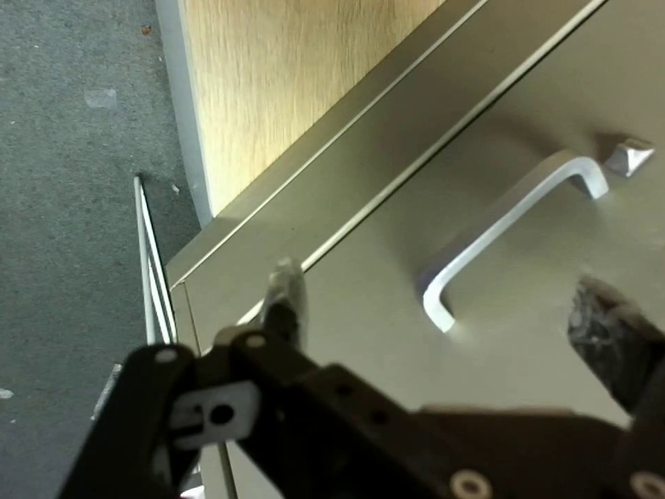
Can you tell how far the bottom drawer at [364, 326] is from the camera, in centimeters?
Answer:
Estimated at 25.8 centimeters.
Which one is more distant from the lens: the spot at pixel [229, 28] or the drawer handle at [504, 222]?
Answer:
It's the spot at pixel [229, 28].
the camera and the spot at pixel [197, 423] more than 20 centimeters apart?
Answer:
No
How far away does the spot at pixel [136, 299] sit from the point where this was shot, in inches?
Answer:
Somewhere near 60.3 inches.
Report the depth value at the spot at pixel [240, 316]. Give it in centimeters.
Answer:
Close to 32.9 centimeters.
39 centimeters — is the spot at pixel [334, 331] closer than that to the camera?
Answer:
Yes
